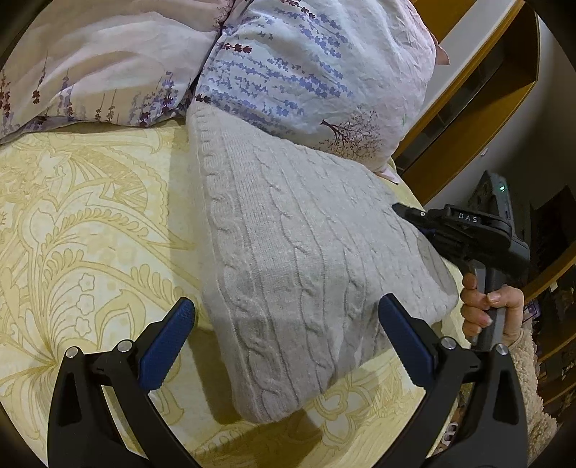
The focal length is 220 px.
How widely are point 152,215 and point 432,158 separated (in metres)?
1.76

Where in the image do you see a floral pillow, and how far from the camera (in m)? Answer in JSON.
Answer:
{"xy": [305, 72], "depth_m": 0.199}

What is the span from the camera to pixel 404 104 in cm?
28.2

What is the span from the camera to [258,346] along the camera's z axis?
0.277 ft

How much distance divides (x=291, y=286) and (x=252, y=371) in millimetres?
42

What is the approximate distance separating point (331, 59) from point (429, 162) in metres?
1.58

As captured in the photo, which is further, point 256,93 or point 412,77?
point 412,77

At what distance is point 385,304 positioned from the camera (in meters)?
0.10

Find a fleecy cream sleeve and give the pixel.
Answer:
[529, 378]

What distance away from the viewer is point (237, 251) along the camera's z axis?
0.10 metres

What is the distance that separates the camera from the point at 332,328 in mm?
103

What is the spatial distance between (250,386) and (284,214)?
0.09m

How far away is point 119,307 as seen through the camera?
0.293ft

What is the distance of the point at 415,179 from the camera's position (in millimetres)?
1473

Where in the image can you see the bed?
(90, 234)

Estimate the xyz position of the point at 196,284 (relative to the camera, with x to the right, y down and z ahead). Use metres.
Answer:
(-0.054, 0.030, 0.124)

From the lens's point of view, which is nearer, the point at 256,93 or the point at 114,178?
the point at 114,178

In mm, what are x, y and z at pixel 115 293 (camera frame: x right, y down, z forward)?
(-94, 32, 92)

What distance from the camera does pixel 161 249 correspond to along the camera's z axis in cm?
12.3

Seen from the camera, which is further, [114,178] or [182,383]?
[114,178]
